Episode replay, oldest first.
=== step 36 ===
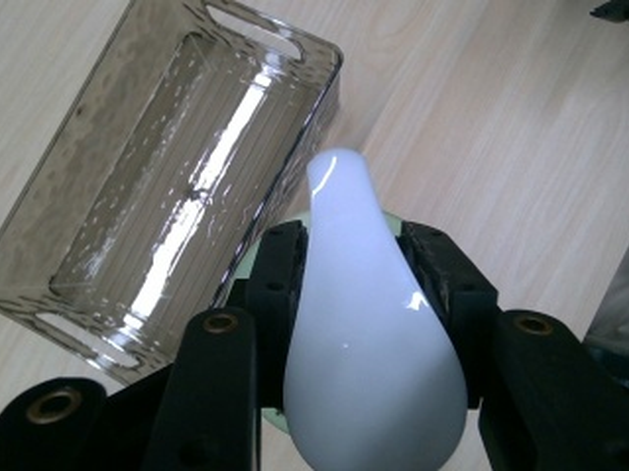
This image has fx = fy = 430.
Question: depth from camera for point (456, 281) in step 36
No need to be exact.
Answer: Estimated at 8 cm.

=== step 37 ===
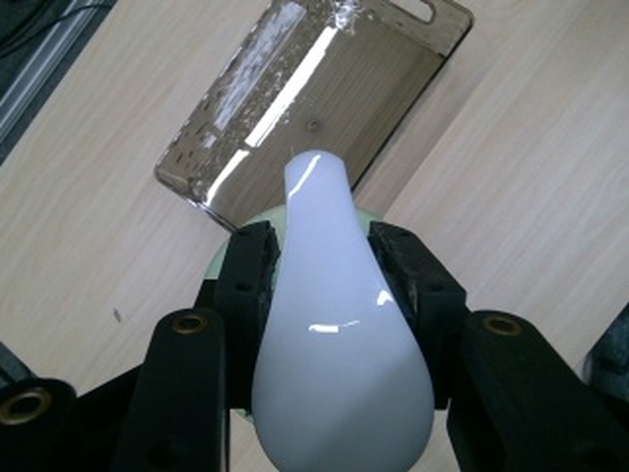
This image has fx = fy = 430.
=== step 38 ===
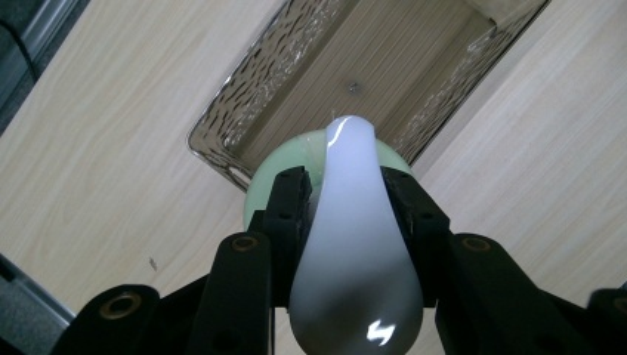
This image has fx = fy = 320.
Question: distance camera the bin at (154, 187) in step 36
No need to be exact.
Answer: Looks like 36 cm.

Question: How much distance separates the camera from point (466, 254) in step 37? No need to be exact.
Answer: I'd estimate 42 cm.

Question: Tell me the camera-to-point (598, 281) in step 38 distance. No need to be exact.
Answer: I'd say 32 cm.

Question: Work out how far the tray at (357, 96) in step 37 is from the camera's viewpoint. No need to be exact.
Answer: That's 44 cm.

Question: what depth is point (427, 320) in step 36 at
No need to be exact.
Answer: Somewhere near 8 cm.

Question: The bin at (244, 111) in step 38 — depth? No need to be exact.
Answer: 33 cm or so.

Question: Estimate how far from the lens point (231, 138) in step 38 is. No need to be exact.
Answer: Close to 33 cm.

